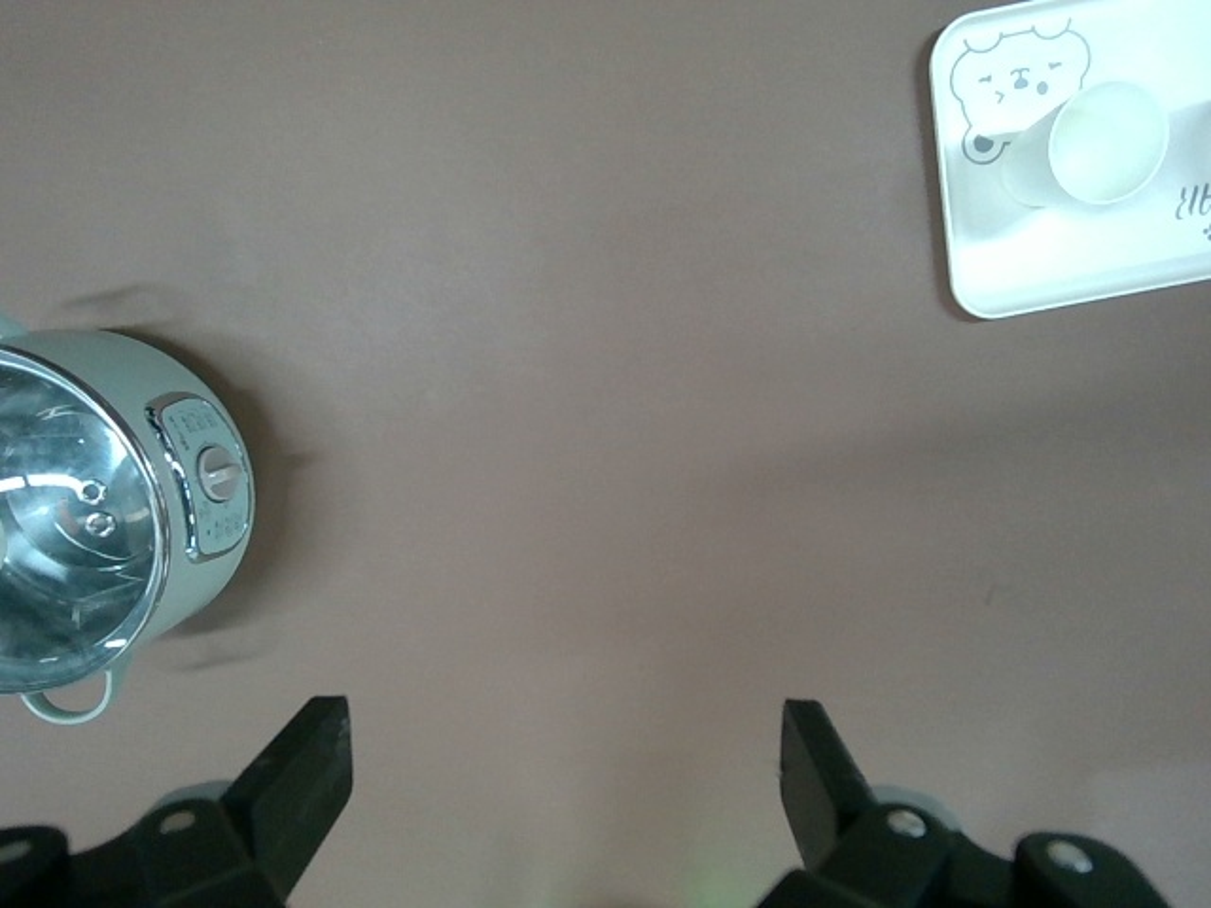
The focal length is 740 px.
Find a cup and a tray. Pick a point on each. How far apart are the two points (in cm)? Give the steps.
Cup: at (1100, 146), depth ≈ 49.9 cm
Tray: at (1007, 65), depth ≈ 54.1 cm
Offset in the image plane ≈ 8.9 cm
Depth offset = 54.1 − 49.9 = 4.2 cm
Distance = √(offset in the image plane² + depth offset²) = √(8.9² + 4.2²) = 9.8 cm
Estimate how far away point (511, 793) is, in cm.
66.4
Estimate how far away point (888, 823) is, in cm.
10.5
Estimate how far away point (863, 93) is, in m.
0.549
